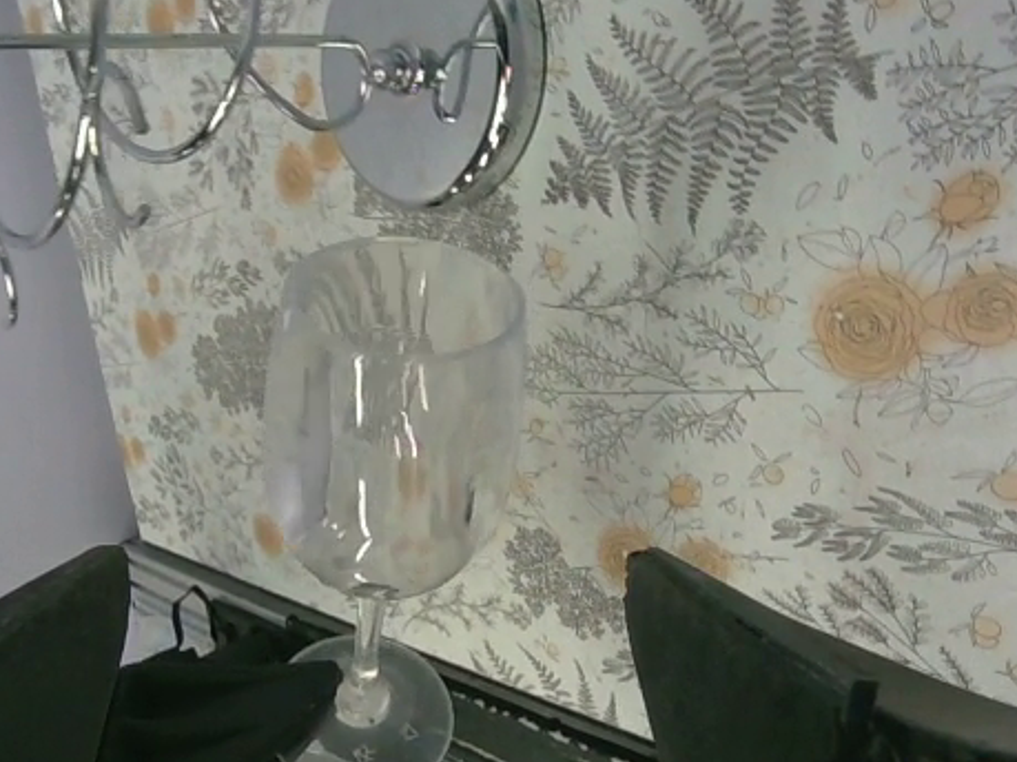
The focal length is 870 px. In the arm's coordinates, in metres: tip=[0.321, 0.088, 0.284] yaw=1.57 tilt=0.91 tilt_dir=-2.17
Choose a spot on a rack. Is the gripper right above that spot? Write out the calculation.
Rack: pixel (428, 45)
Where the gripper would land: (928, 292)
Error right in the image ≈ -0.243 m
Error up in the image ≈ 0.089 m
Image right, in the arm's axes = (cos(yaw), sin(yaw)) = (cos(1.57), sin(1.57)) = (0.001, 1.000)
Image up, in the arm's axes = (-sin(yaw), cos(yaw)) = (-1.000, 0.001)
Move = error right × image right + error up × image up = -0.243 × (0.001, 1.000) + 0.089 × (-1.000, 0.001) = (-0.089, -0.243) m
Goal = tip + move = (0.321, 0.088) + (-0.089, -0.243) = (0.232, -0.155) m
Length of the move = √((-0.089)² + (-0.243)²) = 0.259 m
Lined up (within 0.02 m)? 0.259 ≥ 0.02, so no
